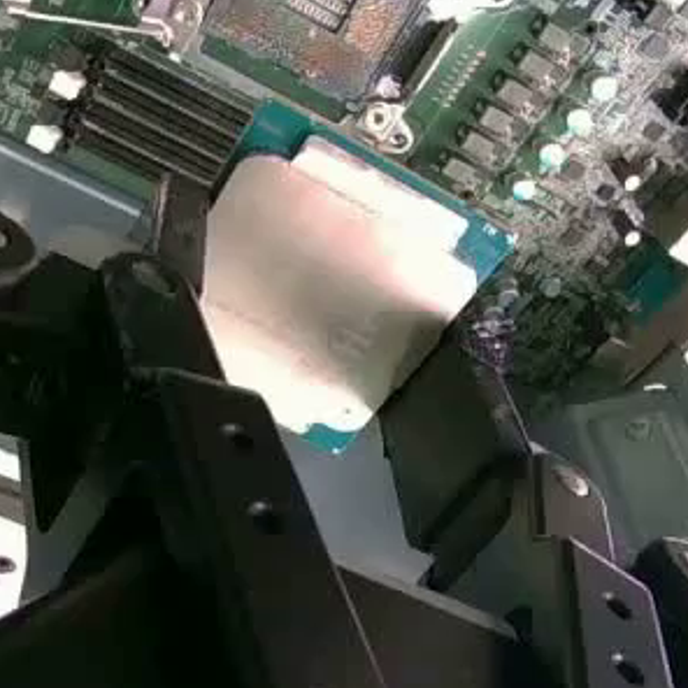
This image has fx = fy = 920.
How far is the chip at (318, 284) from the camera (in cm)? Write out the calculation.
Physical span ≈ 4.1 cm
Edges: (208, 222), (431, 347)
Span in the image = √((431 - 208)² + (347 - 222)²) = 256 px
Distance from the camera = focal length · physical span / span in the image = 920 · 4.1 / 256 = 14.7 cm
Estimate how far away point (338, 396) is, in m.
0.151
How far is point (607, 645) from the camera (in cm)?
8.7
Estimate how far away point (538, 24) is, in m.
0.286
